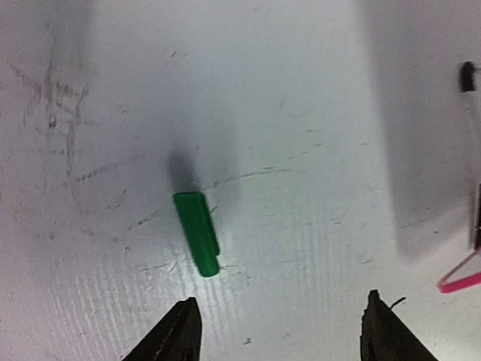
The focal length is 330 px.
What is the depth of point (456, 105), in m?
0.233
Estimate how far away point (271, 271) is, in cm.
16.7
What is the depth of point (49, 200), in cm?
11.6
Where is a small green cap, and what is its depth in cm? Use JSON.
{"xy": [192, 207], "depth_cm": 13.7}
